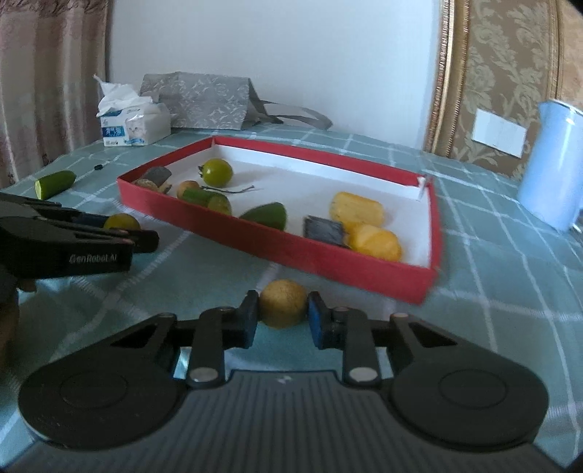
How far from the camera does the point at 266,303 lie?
13.2 cm

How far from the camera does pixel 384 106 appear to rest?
69.6cm

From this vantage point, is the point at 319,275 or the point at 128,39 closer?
the point at 319,275

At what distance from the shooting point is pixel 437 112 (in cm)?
56.8

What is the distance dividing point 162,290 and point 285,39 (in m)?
0.803

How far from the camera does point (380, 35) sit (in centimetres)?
59.1

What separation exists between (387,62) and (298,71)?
0.885ft

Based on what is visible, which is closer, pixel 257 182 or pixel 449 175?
pixel 257 182

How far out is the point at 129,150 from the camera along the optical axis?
45.1cm

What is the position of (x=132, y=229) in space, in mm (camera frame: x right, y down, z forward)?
(-125, -1, 201)

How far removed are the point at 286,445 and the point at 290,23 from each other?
900mm

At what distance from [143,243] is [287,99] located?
0.722 meters

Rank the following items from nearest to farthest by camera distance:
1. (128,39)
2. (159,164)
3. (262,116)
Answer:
(159,164), (262,116), (128,39)

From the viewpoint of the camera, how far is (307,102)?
0.762 meters

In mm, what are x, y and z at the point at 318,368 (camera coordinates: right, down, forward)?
(20, 77, 138)

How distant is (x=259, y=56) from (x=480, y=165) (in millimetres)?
733

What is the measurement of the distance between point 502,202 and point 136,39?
130.0 cm

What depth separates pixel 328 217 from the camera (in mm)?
273

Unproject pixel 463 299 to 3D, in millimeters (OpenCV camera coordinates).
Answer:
(148, 57, 184)

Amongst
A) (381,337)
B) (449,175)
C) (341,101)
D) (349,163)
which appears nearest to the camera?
(381,337)

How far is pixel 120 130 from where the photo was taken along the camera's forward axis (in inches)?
17.97

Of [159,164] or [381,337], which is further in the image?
[159,164]

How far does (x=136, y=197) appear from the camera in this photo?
252 mm
